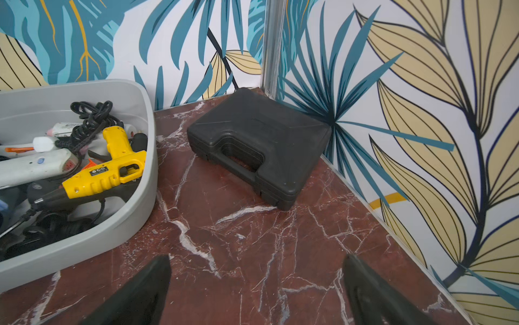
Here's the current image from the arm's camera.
The breadth of the black case at pixel column 251, row 129 is about 0.226 m.
The z-distance from the camera to the light grey storage box at pixel column 38, row 100 is 0.354 m.
